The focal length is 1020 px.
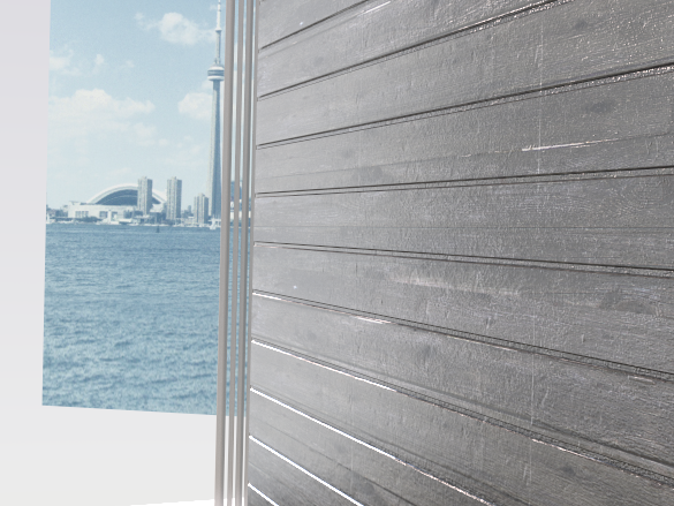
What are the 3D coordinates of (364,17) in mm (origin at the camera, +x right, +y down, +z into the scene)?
(55, -476, 2072)

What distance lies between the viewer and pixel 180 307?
32.6 m

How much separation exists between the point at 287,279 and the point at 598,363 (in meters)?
1.15

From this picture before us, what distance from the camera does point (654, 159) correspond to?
4.26 feet

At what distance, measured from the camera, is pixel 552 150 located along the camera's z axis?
4.90ft

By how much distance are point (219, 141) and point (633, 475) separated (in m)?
31.5

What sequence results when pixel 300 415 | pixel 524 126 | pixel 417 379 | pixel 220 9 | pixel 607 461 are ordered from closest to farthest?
pixel 607 461 < pixel 524 126 < pixel 417 379 < pixel 300 415 < pixel 220 9

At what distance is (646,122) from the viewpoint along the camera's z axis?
131 centimetres

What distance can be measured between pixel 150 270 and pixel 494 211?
3170 cm

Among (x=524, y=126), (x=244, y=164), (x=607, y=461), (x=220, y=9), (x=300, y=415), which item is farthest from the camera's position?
(x=220, y=9)

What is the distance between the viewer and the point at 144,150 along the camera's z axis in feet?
107

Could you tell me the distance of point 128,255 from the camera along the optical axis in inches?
1289

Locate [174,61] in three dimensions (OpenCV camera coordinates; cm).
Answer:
(-521, -614, 3245)

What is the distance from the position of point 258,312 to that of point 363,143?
72cm

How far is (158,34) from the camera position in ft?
107

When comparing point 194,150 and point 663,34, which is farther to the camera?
point 194,150

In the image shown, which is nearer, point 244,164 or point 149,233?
point 244,164

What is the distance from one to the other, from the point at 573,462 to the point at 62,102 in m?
33.2

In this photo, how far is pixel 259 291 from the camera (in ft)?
8.66

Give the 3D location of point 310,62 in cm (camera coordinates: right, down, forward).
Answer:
(-6, -44, 233)

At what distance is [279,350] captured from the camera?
250 cm

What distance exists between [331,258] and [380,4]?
550 millimetres

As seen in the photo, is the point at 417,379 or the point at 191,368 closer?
the point at 417,379
